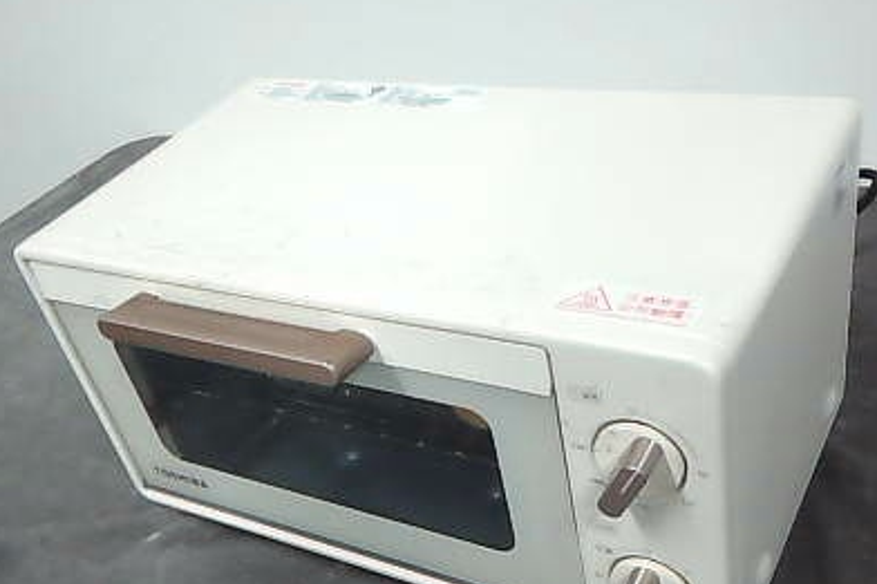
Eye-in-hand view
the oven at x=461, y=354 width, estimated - 27.0 cm
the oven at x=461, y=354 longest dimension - 41.9 cm
